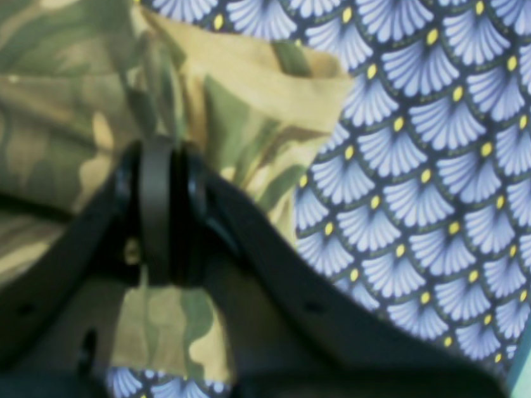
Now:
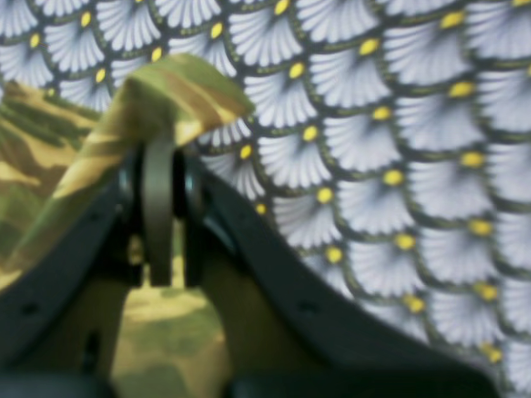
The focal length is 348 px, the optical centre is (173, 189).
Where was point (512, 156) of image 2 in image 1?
out of view
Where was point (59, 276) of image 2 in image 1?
on the gripper
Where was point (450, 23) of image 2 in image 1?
out of view
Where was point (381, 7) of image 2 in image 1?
out of view
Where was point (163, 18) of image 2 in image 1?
out of view
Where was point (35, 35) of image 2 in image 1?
out of view
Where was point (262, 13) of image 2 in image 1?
out of view
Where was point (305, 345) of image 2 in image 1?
on the gripper
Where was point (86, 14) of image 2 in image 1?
out of view
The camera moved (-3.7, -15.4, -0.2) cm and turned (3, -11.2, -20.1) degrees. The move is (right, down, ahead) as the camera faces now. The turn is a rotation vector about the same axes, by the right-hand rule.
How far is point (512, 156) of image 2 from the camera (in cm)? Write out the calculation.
In image 1: out of view, so can't triangulate
Depth by eye ~ 13.5 cm
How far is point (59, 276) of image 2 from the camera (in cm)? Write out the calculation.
In image 1: it moves with the camera, so can't triangulate
Depth by eye ~ 6.6 cm
